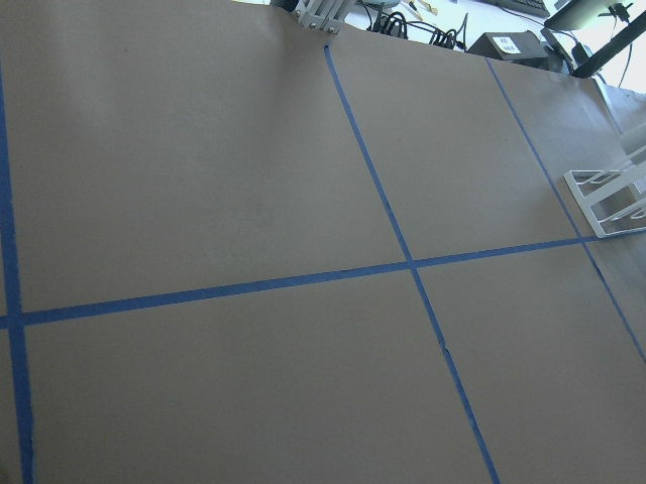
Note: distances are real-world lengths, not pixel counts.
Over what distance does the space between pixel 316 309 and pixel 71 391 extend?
0.22m

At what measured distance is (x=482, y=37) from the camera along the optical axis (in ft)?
3.47

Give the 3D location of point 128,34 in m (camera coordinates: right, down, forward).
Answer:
(-0.213, -0.230, 0.512)

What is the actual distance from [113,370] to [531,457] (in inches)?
17.55

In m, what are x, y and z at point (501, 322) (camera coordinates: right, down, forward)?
(0.225, 0.098, 0.596)

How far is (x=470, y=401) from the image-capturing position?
51.4 centimetres

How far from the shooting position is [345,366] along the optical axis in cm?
45.8

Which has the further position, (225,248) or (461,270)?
(461,270)

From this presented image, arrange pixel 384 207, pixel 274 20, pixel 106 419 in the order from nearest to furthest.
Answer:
pixel 106 419 → pixel 384 207 → pixel 274 20

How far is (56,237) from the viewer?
1.252 ft

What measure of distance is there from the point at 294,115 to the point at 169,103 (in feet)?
0.50

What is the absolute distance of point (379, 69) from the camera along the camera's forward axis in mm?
716

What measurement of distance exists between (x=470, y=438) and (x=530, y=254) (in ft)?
1.03

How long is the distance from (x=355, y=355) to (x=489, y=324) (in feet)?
0.68

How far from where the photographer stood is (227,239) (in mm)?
458

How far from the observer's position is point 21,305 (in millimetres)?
349

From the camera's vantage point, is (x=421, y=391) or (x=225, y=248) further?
(x=421, y=391)

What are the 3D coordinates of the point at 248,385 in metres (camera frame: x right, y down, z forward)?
(-0.064, 0.121, 0.404)

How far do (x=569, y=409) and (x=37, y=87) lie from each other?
689mm

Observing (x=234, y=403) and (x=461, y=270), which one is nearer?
(x=234, y=403)

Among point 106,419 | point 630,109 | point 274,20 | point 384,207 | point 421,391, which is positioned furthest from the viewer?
point 630,109

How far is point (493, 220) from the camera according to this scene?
686 mm

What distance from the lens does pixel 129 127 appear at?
460 mm
